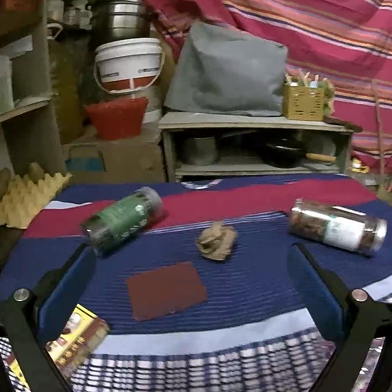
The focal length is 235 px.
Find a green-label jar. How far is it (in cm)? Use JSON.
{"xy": [123, 218], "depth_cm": 32.7}
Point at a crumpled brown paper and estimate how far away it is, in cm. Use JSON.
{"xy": [216, 241], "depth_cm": 29.0}
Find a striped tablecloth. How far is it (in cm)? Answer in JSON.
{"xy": [228, 334], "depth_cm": 20.0}
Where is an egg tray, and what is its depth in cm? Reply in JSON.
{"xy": [15, 201], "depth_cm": 56.8}
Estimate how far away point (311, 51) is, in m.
0.958
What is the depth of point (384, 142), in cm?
113.4
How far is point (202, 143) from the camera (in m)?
0.910
